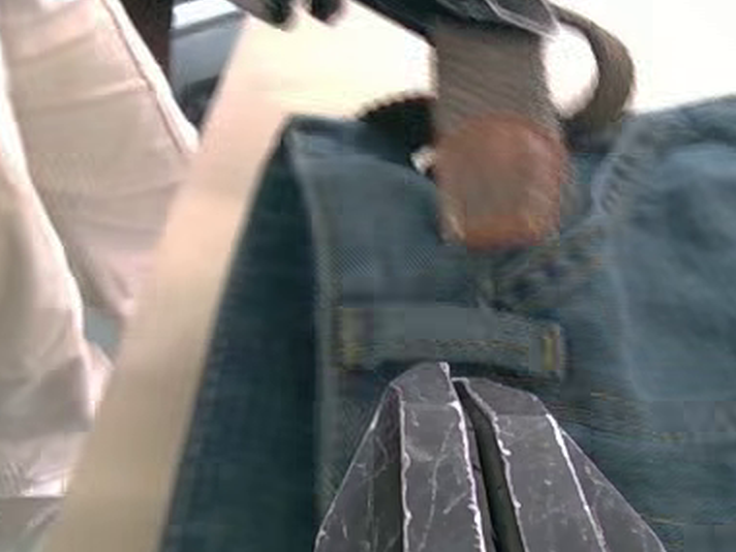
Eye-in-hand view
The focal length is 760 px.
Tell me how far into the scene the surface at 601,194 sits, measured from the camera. Somewhere near 24.6 cm.
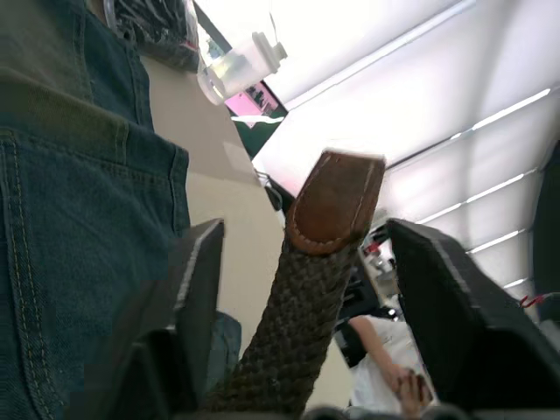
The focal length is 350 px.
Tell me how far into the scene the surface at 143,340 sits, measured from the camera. Somewhere near 5.7 cm.
